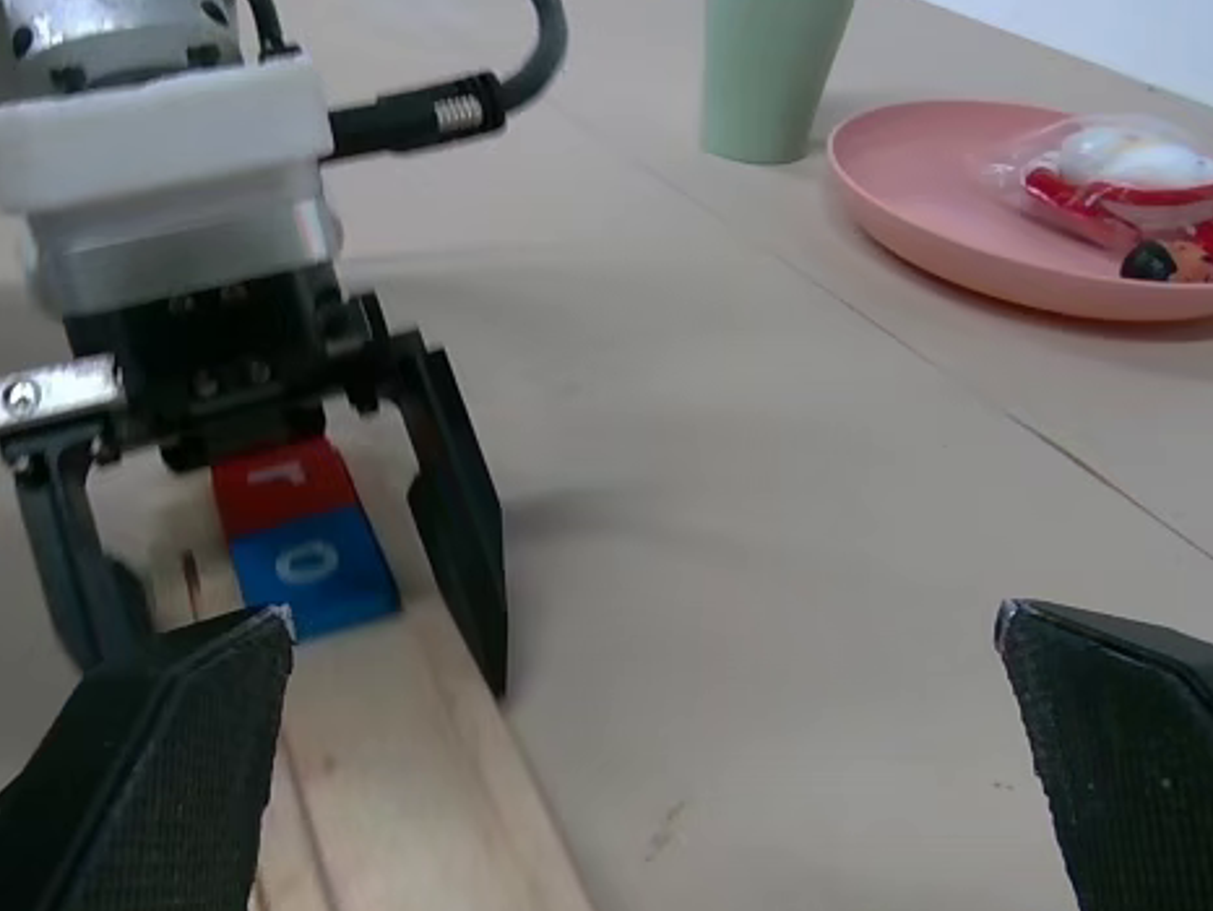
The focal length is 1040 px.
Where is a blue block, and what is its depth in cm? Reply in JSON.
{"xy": [316, 566], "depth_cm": 23.4}
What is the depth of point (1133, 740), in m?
0.079
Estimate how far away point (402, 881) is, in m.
0.184
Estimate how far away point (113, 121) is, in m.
0.136
